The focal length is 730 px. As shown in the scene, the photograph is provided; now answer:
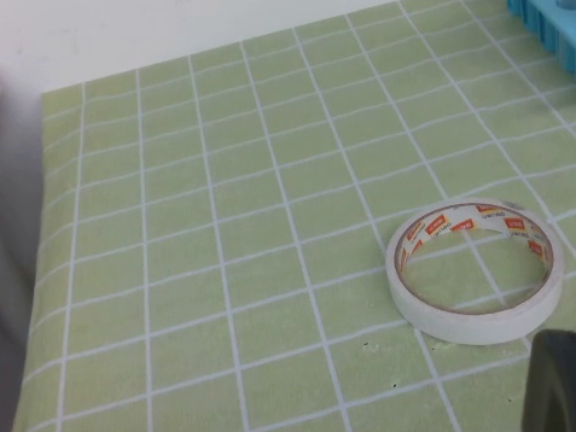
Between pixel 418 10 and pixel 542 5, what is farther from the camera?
pixel 418 10

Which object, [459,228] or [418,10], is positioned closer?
[459,228]

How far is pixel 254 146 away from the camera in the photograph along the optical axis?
1.913ft

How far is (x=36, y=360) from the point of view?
0.457 metres

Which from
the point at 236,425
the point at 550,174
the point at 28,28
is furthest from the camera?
the point at 28,28

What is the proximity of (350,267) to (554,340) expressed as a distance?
0.352m

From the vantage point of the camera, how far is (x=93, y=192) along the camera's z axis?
578 mm

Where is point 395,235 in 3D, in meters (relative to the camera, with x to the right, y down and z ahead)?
(0.065, 0.012, 0.445)

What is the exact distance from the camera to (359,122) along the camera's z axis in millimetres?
578

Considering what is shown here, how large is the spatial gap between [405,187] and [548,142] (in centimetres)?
10.7

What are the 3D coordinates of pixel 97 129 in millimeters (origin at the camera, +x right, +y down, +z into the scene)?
(-168, -76, 651)

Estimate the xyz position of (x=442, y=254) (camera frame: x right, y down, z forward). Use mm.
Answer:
(95, 23, 451)

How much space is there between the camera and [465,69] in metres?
0.607

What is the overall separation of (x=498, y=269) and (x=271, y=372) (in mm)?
146

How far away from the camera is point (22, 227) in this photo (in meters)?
0.827

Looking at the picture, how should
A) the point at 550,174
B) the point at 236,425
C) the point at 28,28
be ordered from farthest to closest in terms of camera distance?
the point at 28,28
the point at 550,174
the point at 236,425

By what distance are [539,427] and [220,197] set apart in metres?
0.444

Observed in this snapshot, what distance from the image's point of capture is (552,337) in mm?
109

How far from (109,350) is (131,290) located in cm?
4.9

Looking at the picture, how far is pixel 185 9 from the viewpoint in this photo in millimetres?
694

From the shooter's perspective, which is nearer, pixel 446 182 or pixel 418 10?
pixel 446 182

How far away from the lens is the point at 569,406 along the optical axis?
8.9 cm

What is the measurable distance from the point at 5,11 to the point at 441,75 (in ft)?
1.287
